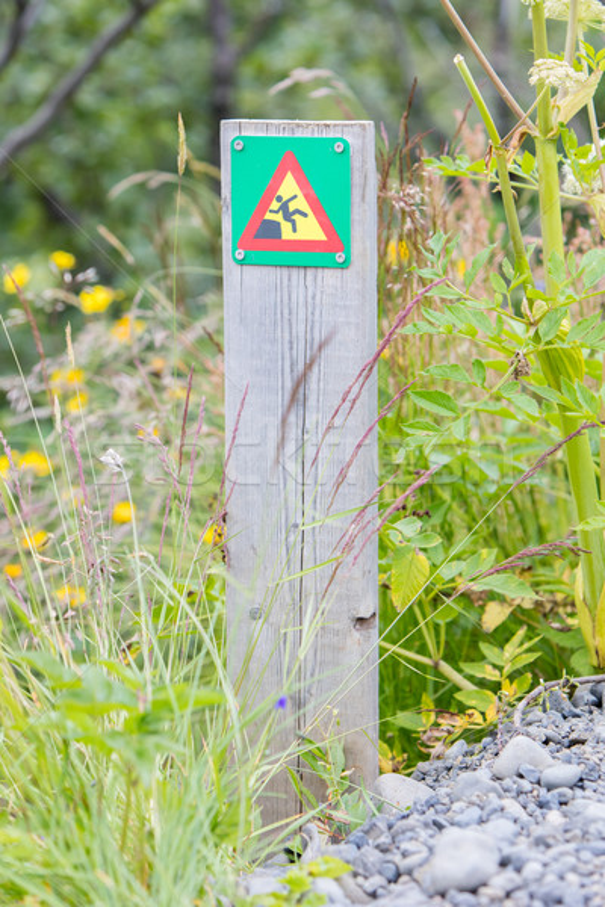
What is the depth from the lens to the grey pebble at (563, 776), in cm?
201.1
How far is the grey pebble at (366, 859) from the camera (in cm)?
193.2
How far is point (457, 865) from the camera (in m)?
1.867
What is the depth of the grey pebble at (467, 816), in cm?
195.5
